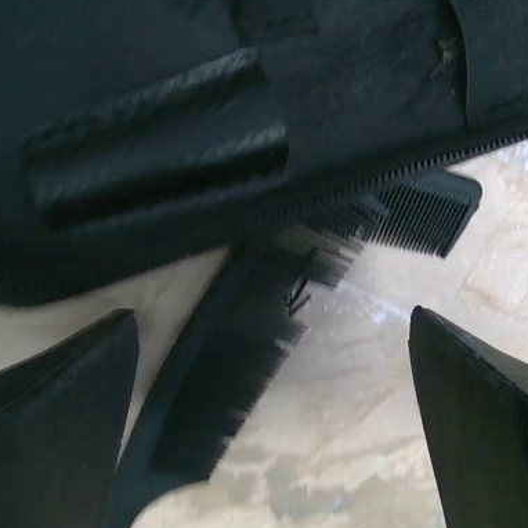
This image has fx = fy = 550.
<question>Relative to the hand, does the black case at (x=98, y=98) fall on the left or right?</question>
<answer>Left.</answer>
<question>Determine the axial distance between the fingertips and the black case at (x=98, y=98). Measure in centimetres.</question>
<answer>1.4 cm.</answer>
